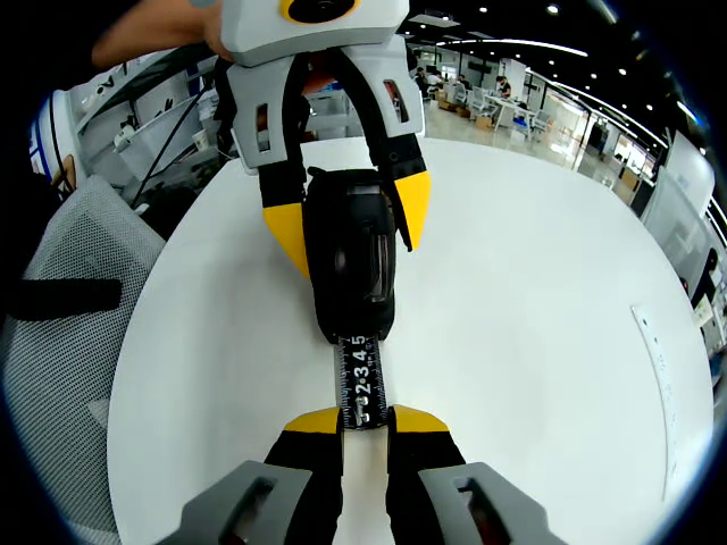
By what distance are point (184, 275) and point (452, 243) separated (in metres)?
0.267

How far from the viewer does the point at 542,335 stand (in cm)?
15.1

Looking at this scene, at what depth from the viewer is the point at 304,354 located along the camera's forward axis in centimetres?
14.9

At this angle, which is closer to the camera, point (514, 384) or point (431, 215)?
point (514, 384)

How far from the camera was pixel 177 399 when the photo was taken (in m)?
0.120

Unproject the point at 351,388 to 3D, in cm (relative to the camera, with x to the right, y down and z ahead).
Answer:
(-0.8, 5.4, 12.1)

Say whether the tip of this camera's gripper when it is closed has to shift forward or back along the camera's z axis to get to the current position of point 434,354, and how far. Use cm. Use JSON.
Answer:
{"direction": "forward", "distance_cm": 2.2}

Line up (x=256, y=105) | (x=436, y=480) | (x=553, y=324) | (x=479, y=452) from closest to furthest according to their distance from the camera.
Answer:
(x=436, y=480)
(x=256, y=105)
(x=479, y=452)
(x=553, y=324)

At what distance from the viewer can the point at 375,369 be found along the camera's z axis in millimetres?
128

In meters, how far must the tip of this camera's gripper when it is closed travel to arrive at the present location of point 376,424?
0.017

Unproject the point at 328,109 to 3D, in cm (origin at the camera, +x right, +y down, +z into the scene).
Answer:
(-19.3, -90.9, 95.7)

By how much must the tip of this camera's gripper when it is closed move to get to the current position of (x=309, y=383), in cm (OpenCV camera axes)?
(-3.9, -0.4, 1.1)

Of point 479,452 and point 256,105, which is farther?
point 479,452

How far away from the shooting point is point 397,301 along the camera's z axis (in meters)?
0.173

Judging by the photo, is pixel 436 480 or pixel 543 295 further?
pixel 543 295

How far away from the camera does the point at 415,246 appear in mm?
141

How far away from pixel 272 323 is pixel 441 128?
3.813 m

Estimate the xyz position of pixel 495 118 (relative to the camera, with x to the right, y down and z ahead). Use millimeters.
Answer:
(2299, -3046, 3026)

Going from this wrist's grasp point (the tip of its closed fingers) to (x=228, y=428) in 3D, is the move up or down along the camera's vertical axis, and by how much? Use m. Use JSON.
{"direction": "down", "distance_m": 0.026}

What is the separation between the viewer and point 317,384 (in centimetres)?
13.6

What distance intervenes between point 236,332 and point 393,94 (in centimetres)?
18.4

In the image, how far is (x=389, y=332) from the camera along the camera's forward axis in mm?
146

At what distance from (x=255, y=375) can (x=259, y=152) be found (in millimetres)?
133

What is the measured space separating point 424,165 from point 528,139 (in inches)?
202.00

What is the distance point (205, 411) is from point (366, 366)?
11.6cm

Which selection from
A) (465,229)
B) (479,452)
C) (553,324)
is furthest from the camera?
(465,229)

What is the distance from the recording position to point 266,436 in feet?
0.375
